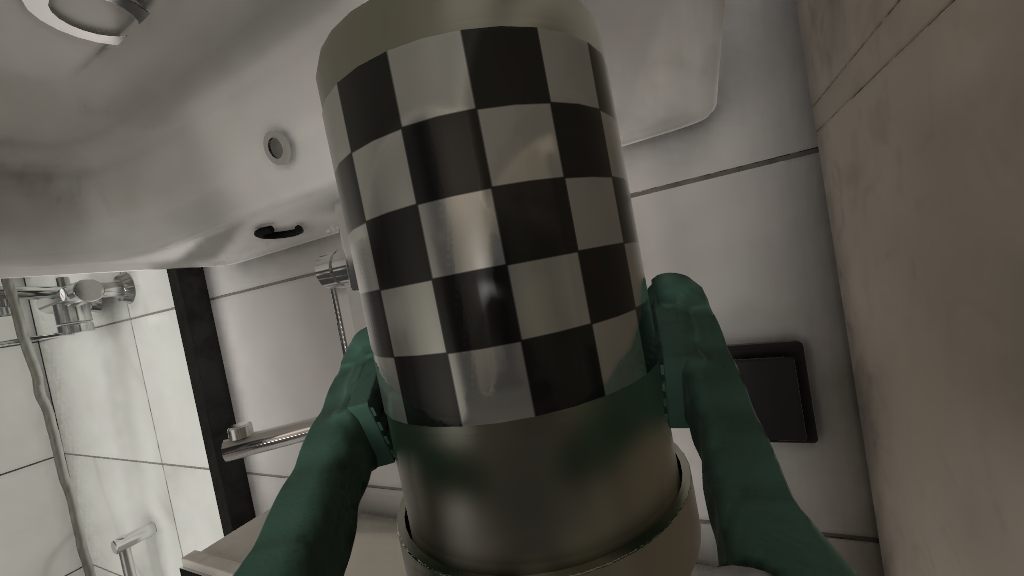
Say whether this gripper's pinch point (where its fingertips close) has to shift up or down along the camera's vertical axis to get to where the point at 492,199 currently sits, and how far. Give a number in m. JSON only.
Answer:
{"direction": "up", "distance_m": 0.035}

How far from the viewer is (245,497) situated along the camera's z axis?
657 millimetres

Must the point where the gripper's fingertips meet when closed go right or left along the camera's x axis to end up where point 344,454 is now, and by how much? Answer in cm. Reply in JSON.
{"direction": "left", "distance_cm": 4.3}

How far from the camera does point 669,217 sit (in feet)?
1.113

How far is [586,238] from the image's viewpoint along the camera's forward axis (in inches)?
3.35

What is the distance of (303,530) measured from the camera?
0.243ft

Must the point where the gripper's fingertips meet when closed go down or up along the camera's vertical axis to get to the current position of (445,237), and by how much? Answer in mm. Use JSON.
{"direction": "up", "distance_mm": 27}

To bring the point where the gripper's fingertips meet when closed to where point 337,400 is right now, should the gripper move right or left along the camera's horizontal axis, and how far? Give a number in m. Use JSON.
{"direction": "left", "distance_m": 0.051}

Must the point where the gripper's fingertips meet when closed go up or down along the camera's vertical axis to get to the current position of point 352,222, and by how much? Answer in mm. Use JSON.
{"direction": "up", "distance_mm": 33}

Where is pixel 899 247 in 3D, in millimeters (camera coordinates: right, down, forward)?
(186, -19, 191)

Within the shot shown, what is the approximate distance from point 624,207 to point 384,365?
0.069 metres

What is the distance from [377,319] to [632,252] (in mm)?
63

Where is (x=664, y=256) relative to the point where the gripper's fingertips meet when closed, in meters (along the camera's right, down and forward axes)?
(0.129, -0.044, 0.210)

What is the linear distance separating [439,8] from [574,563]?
4.55 inches

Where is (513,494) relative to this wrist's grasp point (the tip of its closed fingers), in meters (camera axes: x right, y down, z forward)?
(-0.003, 0.025, -0.052)

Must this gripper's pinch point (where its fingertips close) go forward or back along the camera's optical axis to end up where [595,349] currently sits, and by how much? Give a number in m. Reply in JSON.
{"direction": "back", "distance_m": 0.050}

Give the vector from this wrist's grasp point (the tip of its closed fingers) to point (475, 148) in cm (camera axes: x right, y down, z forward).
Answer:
(-1.0, -4.5, -5.6)

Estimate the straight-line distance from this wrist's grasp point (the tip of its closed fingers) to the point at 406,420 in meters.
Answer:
0.053

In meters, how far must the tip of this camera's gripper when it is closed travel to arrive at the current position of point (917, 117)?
0.181

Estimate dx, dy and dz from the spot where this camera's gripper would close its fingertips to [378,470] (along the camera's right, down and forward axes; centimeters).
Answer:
(-18.1, 22.5, 39.5)
